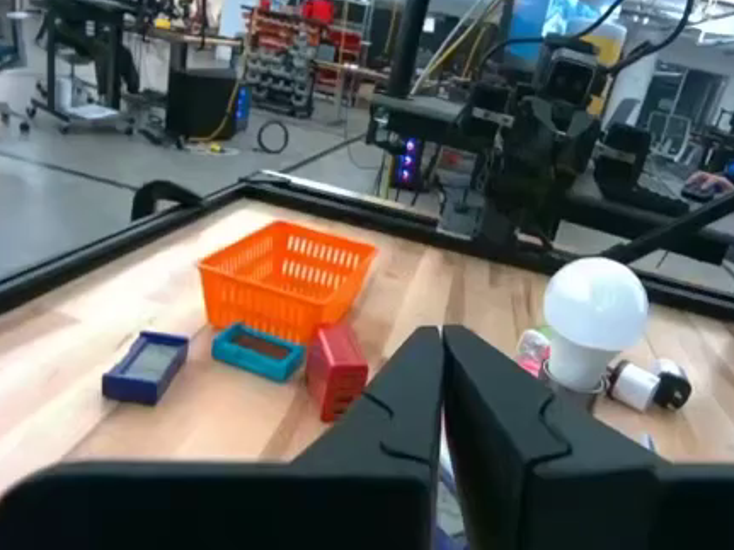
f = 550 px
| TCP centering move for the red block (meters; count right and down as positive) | -0.047, 0.142 |
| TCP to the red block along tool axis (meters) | 0.214 |
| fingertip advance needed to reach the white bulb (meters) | 0.183 |
